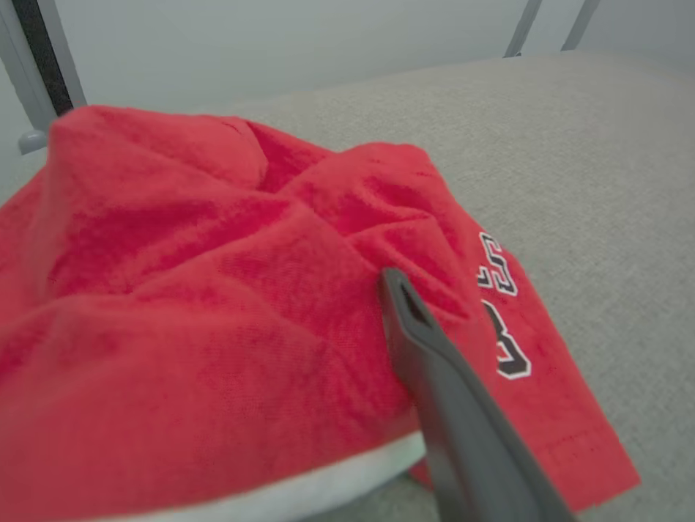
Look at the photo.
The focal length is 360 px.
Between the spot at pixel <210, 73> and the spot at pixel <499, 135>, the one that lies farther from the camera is the spot at pixel <210, 73>.
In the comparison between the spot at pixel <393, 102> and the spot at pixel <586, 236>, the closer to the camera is the spot at pixel <586, 236>.
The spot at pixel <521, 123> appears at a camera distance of twelve inches.
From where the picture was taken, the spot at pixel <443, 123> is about eleven inches away.
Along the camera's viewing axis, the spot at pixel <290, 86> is twenty-five inches out.
